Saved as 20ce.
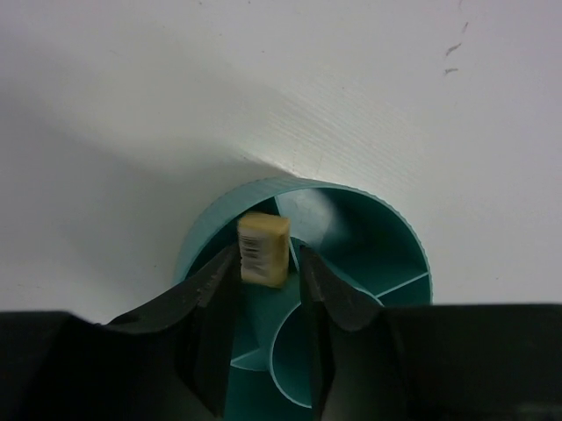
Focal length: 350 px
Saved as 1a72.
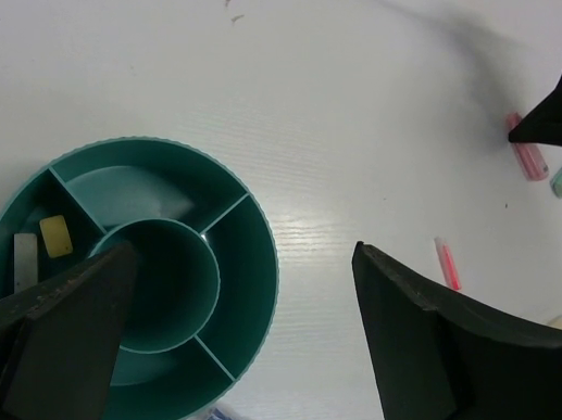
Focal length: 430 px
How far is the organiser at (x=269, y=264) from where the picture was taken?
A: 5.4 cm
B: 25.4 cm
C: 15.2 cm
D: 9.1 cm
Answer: B
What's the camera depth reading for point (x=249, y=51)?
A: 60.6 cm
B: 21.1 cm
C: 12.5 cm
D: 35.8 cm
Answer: D
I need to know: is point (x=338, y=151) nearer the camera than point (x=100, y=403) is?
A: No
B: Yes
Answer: A
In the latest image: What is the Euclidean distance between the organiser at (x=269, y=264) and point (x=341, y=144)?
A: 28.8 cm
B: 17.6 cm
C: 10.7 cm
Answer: B
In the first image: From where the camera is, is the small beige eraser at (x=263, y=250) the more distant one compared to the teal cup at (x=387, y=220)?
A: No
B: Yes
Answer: A
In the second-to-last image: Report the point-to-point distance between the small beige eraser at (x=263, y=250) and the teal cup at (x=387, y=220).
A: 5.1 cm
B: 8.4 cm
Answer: B
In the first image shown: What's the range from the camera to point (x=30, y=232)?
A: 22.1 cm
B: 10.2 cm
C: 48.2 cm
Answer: A
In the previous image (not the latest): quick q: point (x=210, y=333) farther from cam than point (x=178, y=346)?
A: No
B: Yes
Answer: B
